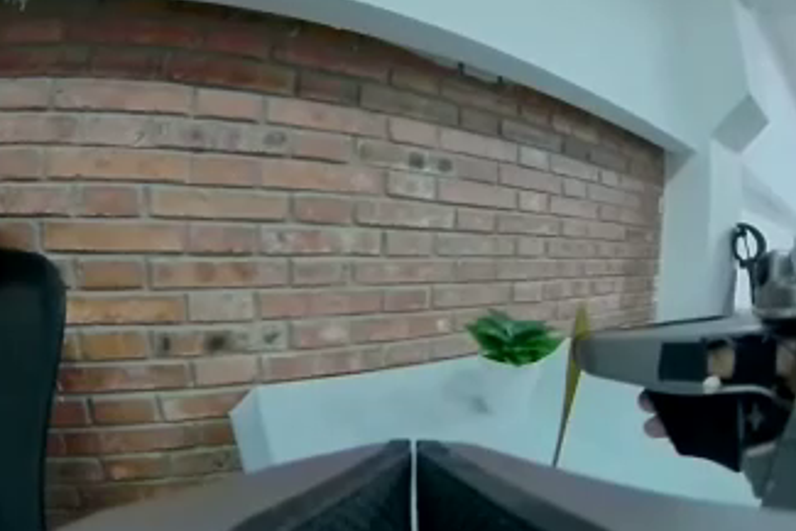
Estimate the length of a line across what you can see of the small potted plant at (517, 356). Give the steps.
Actual size ~ 13.5 cm
Edge pixels: (509, 315), (526, 397)
Size in the image = sqrt((526 - 509)**2 + (397 - 315)**2) = 84 px
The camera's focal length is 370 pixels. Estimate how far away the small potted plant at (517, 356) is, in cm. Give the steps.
Depth = focal length * actual size / size in the image = 370 * 13.5 / 84 = 59.5 cm
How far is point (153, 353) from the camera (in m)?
0.527
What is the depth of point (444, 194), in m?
0.797
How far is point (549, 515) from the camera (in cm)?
6.4
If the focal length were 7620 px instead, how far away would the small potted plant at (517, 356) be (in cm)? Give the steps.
Depth = focal length * actual size / size in the image = 7620 * 13.5 / 84 = 1224.6 cm
